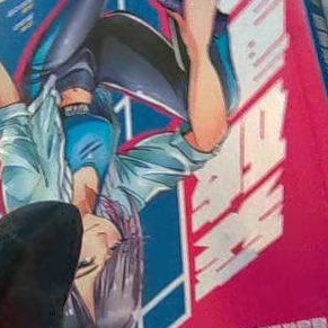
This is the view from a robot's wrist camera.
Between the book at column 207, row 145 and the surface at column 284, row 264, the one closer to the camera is the surface at column 284, row 264.
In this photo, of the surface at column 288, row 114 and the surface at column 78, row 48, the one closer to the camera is the surface at column 288, row 114.
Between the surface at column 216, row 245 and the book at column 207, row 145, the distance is 3.0 centimetres.
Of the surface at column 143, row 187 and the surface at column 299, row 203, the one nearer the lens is the surface at column 299, row 203.
